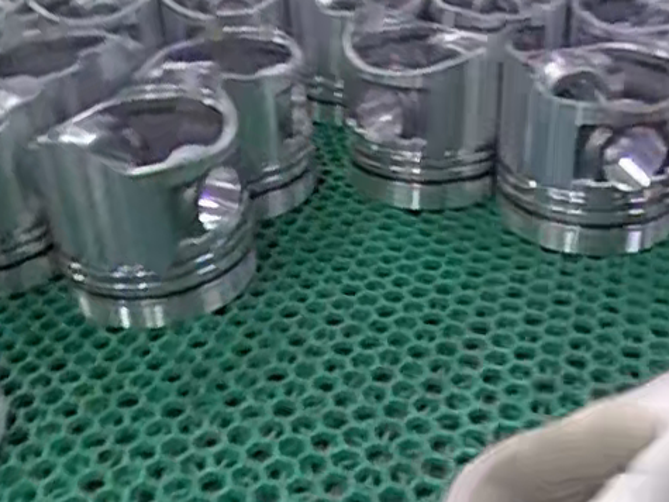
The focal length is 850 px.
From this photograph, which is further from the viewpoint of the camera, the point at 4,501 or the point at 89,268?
the point at 89,268

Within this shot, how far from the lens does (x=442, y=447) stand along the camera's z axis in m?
0.309

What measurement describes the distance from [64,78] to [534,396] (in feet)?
0.910

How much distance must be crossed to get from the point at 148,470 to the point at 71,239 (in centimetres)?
11.4

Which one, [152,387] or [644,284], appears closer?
[152,387]

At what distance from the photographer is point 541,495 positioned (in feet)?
0.594

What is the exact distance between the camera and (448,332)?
0.364 m

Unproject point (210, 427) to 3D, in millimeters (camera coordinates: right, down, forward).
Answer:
(-47, 67, 320)

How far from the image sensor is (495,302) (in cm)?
38.1

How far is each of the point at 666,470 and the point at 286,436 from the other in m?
0.165

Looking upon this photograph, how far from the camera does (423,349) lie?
14.02 inches

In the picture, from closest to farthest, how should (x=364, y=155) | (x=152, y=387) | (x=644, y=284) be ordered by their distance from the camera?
(x=152, y=387)
(x=644, y=284)
(x=364, y=155)

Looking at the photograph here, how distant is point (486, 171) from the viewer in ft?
1.445

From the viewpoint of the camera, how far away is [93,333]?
374mm

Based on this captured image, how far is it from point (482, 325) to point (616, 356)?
5.6 centimetres

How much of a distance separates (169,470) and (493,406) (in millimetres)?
124

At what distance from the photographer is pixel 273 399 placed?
33.1 centimetres

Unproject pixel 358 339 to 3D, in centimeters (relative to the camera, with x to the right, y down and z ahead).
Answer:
(1.0, 3.7, 36.0)

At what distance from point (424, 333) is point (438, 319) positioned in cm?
1.1

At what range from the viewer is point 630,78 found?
1.404ft

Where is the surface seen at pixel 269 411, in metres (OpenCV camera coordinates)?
(-0.025, 0.062, 0.326)

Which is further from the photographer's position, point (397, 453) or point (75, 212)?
point (75, 212)

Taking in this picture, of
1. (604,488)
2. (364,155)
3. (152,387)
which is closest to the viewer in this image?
(604,488)
